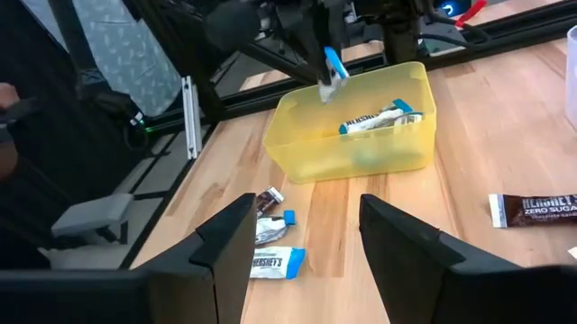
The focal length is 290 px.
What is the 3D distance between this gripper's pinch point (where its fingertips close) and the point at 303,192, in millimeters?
246

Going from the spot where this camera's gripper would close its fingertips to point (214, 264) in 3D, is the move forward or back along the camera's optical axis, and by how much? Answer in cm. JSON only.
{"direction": "back", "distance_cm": 5.0}

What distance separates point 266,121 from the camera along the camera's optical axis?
53.2cm

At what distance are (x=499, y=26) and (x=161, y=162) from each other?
2747 millimetres

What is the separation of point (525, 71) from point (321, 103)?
0.260 meters

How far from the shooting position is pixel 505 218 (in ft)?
0.773

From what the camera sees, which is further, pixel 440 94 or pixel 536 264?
pixel 440 94

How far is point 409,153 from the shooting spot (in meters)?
0.299

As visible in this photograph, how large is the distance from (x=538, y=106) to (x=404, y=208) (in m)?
0.194

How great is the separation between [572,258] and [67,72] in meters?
2.830

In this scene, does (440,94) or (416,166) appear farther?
(440,94)

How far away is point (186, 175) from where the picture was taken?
0.488 metres

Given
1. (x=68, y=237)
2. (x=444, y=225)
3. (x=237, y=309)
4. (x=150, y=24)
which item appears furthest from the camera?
(x=68, y=237)

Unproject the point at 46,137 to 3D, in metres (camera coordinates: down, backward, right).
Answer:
(-0.163, -1.991, -1.655)

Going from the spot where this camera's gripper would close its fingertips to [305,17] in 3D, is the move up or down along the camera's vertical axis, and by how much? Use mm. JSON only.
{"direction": "up", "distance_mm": 151}

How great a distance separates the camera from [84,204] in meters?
0.838

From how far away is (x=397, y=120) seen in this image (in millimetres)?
358

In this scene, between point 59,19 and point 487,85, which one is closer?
point 487,85

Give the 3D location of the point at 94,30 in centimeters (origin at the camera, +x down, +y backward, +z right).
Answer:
(-108.0, -238.2, -158.6)

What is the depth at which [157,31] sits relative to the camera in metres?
0.487

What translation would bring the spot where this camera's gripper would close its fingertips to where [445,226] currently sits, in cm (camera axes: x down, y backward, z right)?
(3.9, -14.4, 12.8)

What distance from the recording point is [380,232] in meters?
0.089

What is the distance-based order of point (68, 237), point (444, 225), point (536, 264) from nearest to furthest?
point (536, 264) → point (444, 225) → point (68, 237)

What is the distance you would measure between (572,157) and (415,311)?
0.290m

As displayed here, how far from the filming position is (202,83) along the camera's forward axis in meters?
0.553

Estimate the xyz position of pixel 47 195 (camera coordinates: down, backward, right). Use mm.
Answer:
(211, -1743, -1444)

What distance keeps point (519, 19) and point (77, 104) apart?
8.820 feet
